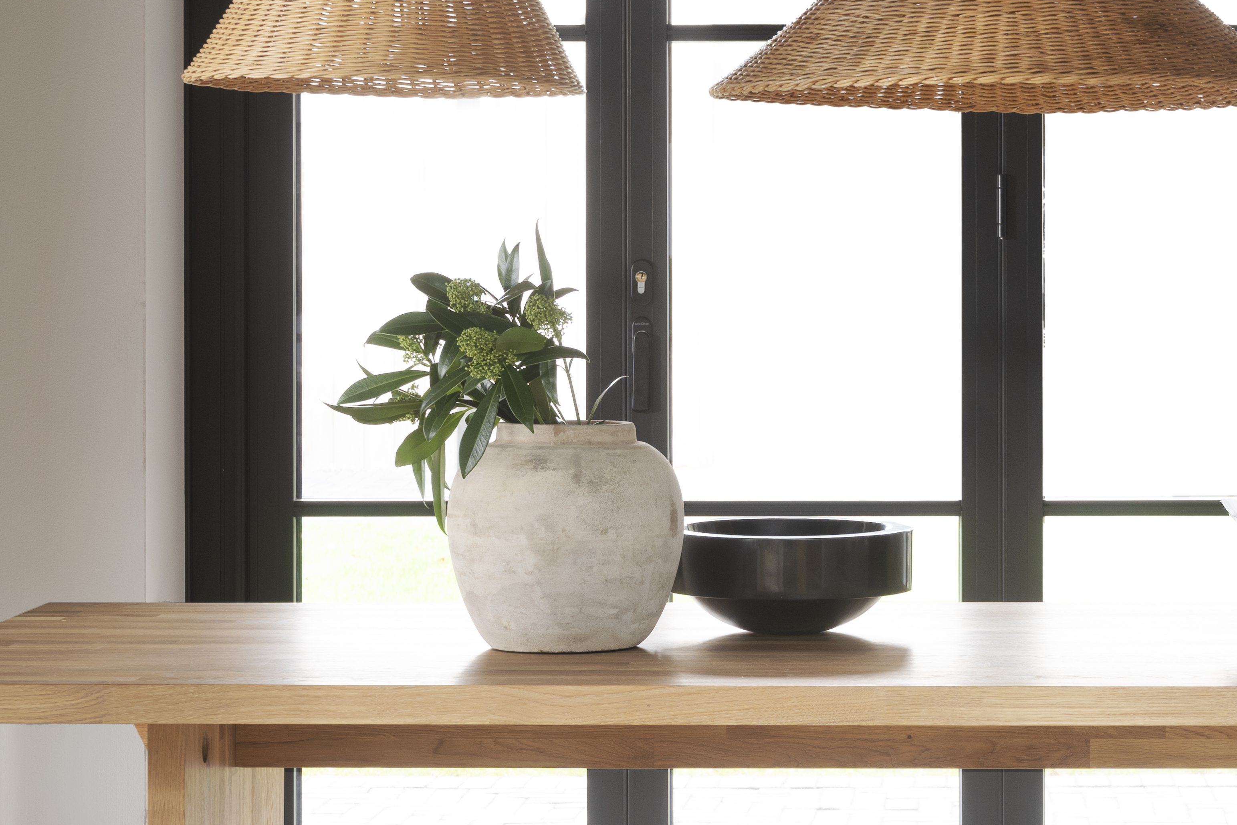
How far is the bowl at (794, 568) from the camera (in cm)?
463.6
